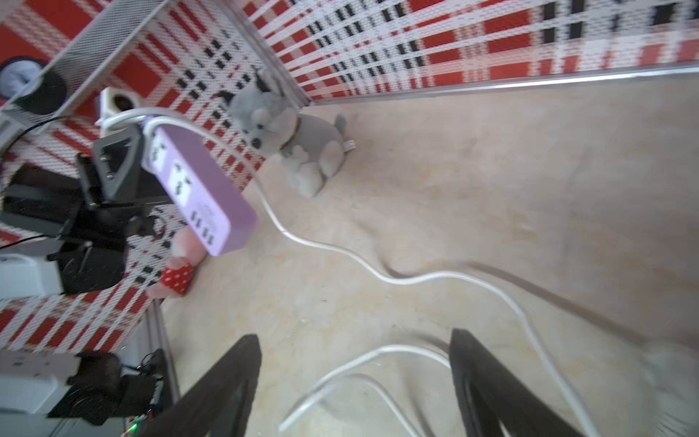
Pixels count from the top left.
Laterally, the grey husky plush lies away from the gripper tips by 12cm to the left.
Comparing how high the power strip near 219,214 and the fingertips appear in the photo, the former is higher.
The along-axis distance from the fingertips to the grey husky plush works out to 40cm.
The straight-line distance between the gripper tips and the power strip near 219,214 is 19cm.
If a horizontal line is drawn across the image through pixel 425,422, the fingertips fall above it.
